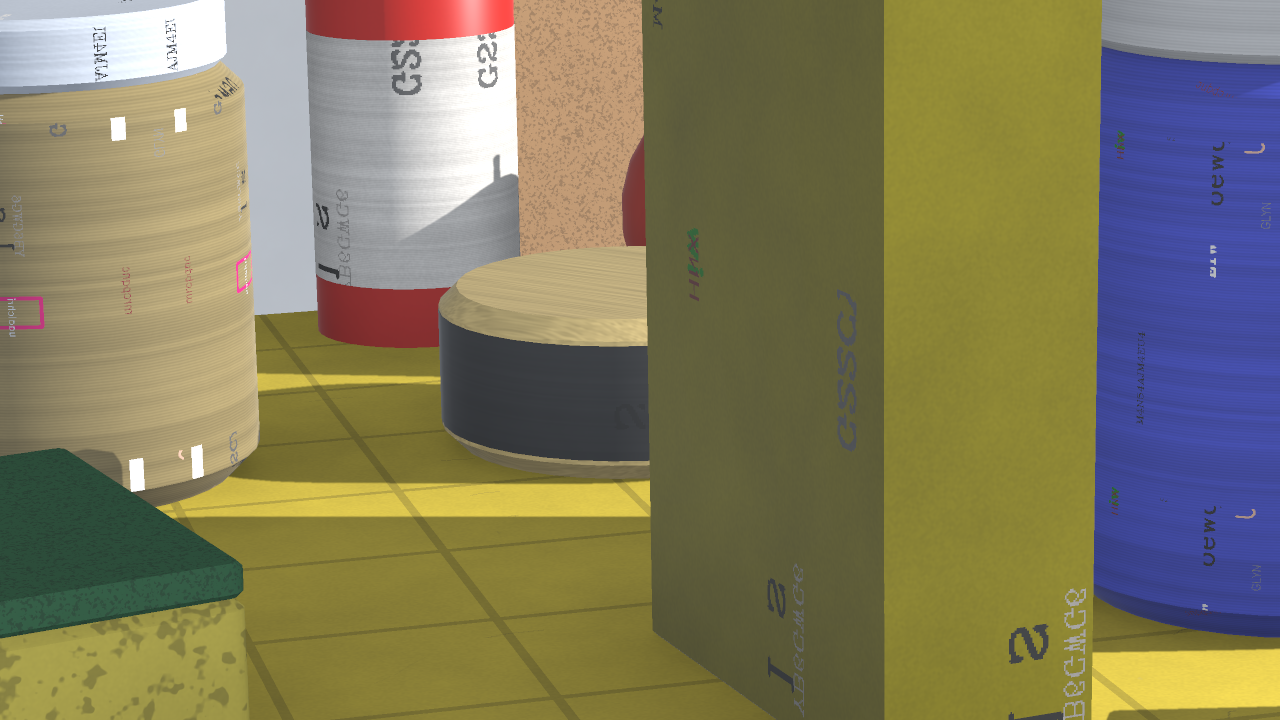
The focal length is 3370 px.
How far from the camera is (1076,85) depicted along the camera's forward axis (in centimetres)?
51.9

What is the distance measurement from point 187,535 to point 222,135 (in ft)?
0.51

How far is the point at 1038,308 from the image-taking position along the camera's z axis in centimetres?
52.5

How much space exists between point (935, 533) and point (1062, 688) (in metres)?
0.04

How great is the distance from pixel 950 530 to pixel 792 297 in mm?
47

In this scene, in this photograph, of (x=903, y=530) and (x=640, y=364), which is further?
(x=640, y=364)

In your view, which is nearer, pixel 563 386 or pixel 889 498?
pixel 889 498

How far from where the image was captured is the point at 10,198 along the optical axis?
675 millimetres

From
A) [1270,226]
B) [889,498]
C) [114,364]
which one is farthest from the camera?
[114,364]

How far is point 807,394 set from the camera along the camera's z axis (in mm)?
543

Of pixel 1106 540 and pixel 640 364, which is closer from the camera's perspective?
pixel 1106 540

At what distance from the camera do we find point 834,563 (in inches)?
21.28

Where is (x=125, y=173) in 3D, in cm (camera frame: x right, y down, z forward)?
(-10.4, -3.8, 68.0)

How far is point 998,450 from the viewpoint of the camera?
0.53 metres

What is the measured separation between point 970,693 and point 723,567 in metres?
0.06

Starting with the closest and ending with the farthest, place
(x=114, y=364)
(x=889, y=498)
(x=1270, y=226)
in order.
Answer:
(x=889, y=498)
(x=1270, y=226)
(x=114, y=364)

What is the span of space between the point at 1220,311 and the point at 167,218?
0.22m

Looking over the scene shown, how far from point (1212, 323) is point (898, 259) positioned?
3.97 inches

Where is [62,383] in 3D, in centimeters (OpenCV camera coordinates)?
(-11.7, 0.5, 68.5)

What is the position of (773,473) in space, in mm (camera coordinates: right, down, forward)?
(22, 19, 559)

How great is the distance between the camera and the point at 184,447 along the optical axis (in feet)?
2.30

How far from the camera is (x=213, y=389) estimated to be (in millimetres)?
705

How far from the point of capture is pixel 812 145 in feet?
1.74
